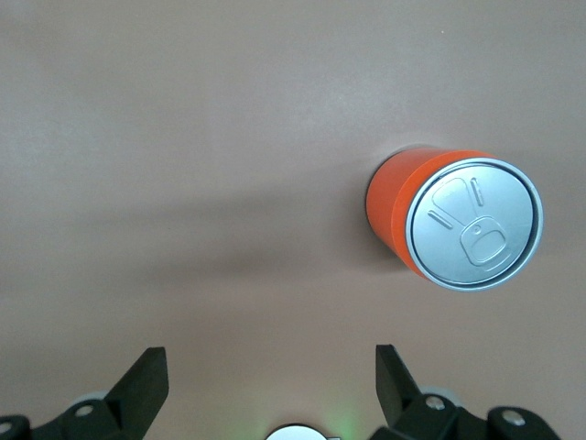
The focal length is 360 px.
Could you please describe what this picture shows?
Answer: An orange can with a silver pull-tab lid stands on a plain, slightly shiny beige-grey surface, with two black gripper fingers and part of a round white object at the bottom edge.
Tell me the distance from the viewpoint to the spot at (208,40). Measure in inches. Tell me briefly.
Answer: About 22.2 inches from the camera.
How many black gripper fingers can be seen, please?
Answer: Two fingers.
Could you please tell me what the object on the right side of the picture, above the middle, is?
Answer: It is a can with a pull-tab lid.
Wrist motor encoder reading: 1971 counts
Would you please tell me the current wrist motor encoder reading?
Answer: The wrist motor encoder reads 1971 counts.
Of the spot at (71,364) and the can at (456,220), which has the smaller depth? Tell me briefly.
Answer: It looks like the can at (456,220) is nearer.
